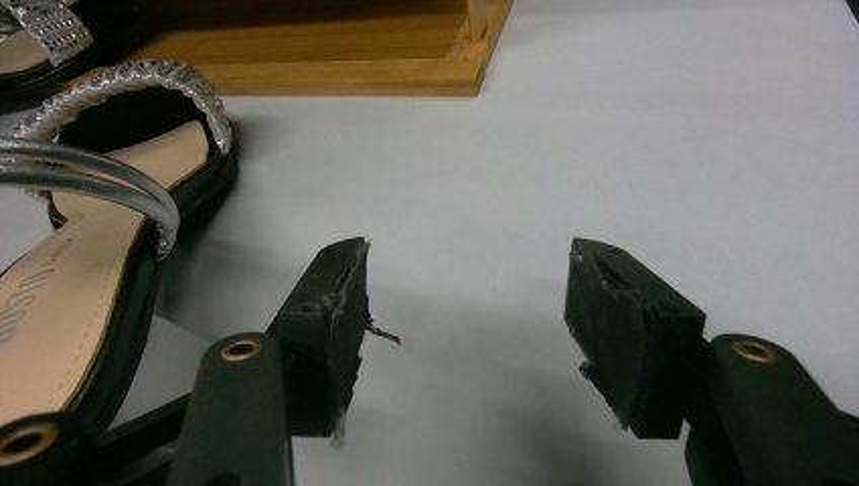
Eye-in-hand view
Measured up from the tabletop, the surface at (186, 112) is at 1.8 cm.
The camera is 12.3 cm above the tabletop.
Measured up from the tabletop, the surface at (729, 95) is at 0.0 cm.
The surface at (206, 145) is 1.7 cm above the tabletop.
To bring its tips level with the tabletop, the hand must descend 3.2 cm.
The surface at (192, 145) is 1.7 cm above the tabletop.
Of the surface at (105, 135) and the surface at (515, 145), the surface at (105, 135) is higher.
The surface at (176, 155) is 1.7 cm above the tabletop.
